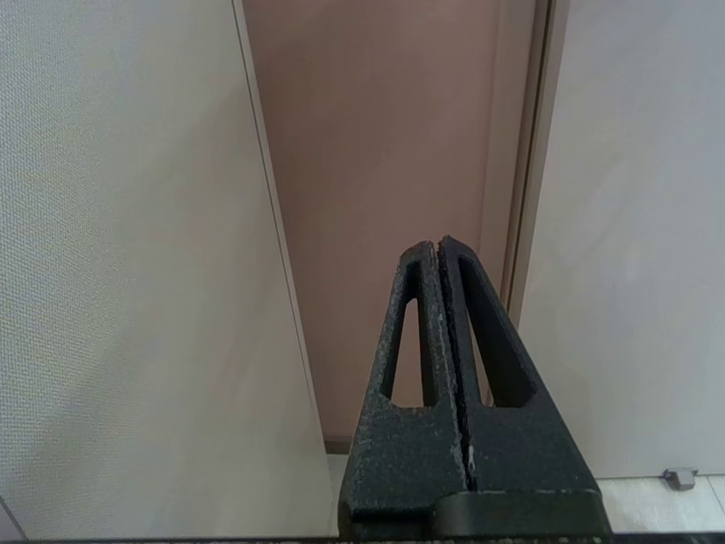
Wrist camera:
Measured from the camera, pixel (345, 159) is 63 centimetres away.
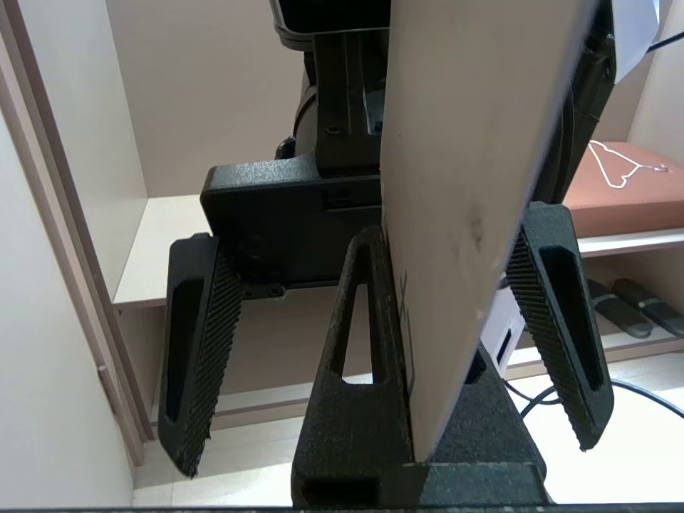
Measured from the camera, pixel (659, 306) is 143 centimetres away.
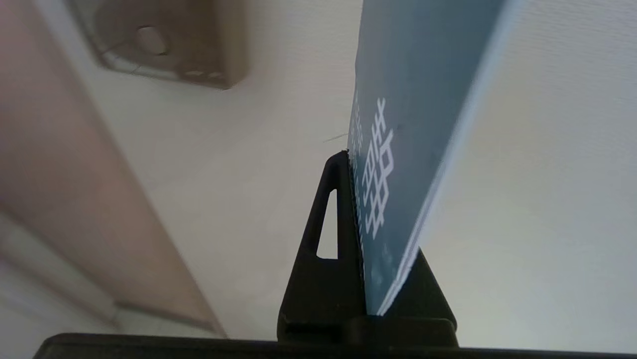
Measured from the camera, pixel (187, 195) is 31 centimetres away.
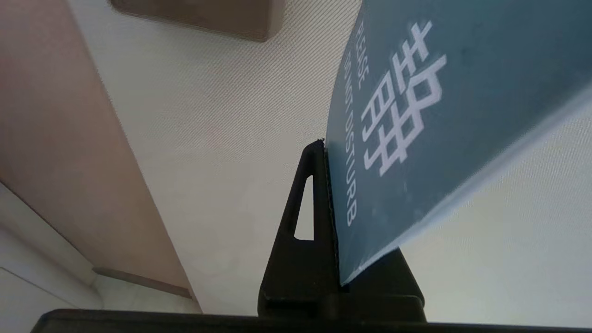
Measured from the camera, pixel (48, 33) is 25 centimetres away.
